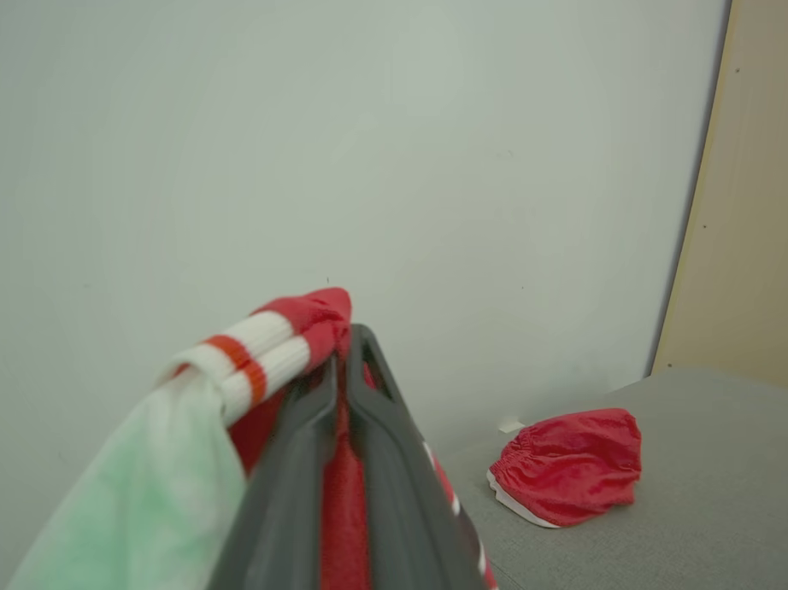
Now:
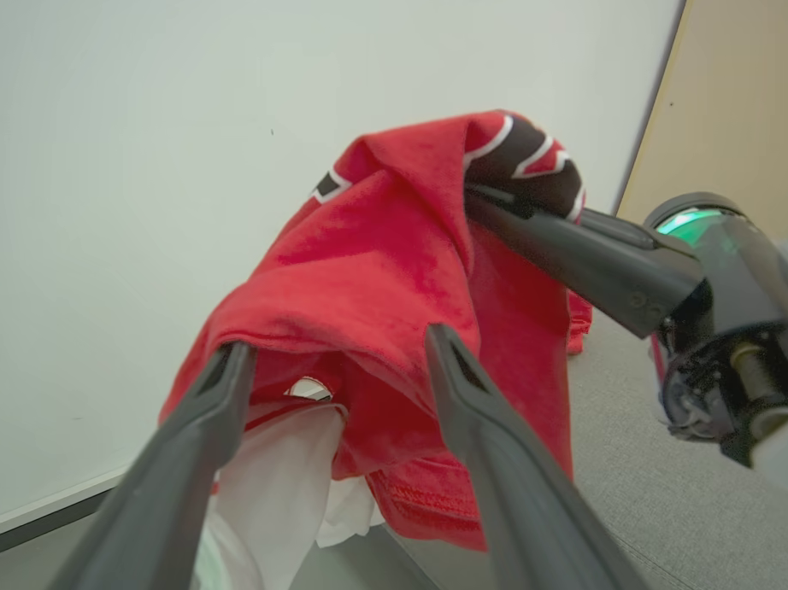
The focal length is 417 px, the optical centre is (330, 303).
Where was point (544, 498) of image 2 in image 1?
on the gripper
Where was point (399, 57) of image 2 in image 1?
[451, 210]
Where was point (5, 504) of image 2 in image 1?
out of view
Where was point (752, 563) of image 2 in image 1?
out of view
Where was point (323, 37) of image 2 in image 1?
[384, 201]
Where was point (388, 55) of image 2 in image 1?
[441, 210]
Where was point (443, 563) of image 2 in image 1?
out of view
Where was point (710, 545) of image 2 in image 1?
out of view
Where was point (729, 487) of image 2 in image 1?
out of view
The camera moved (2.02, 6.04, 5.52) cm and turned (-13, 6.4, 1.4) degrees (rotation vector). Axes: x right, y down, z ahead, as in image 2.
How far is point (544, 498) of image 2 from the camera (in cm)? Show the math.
Match in image 1: it moves with the camera, so can't triangulate
Depth ~ 6.1 cm
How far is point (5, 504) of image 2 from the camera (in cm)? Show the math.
Match in image 1: out of view, so can't triangulate
Depth ~ 60.6 cm
